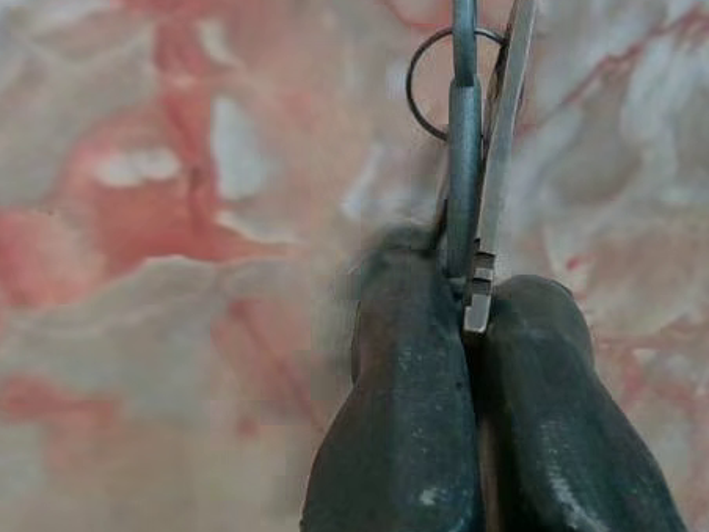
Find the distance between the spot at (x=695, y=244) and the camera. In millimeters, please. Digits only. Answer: 382
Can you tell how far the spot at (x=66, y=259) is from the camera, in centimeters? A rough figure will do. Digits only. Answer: 20
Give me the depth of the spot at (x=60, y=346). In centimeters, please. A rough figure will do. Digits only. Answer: 21
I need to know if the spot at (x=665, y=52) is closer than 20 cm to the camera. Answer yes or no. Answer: no
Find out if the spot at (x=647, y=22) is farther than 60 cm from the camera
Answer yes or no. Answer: no
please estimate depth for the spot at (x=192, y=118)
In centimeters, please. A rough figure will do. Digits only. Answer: 20
